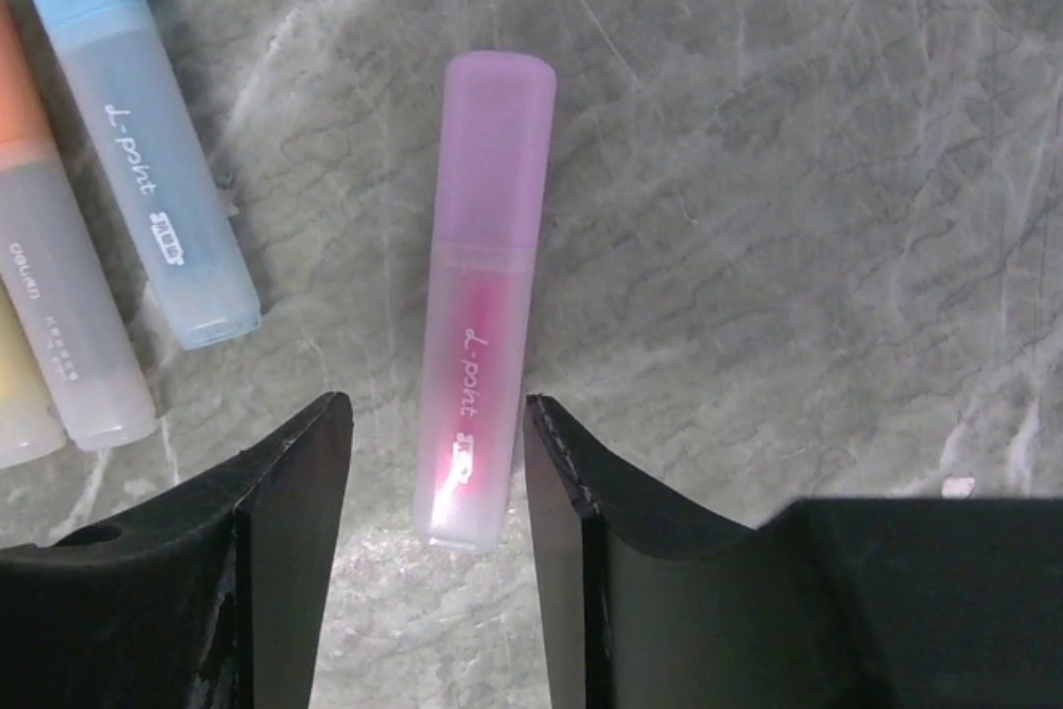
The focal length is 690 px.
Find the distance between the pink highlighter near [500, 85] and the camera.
14.4 cm

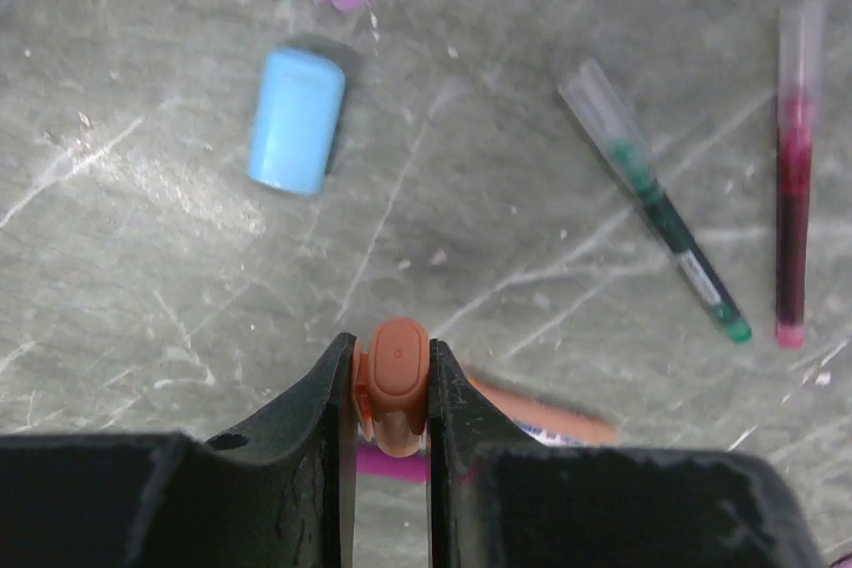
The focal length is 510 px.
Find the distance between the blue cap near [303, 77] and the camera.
14.7 cm

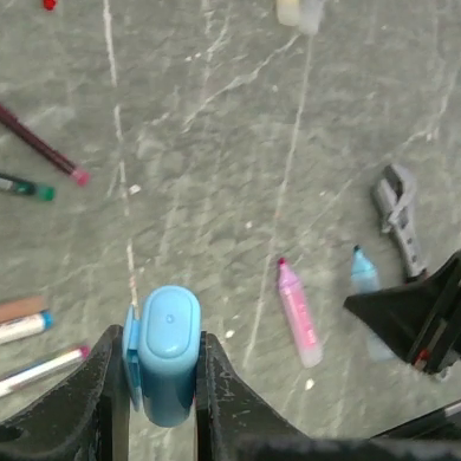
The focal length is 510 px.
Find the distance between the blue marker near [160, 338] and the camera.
11.4 cm

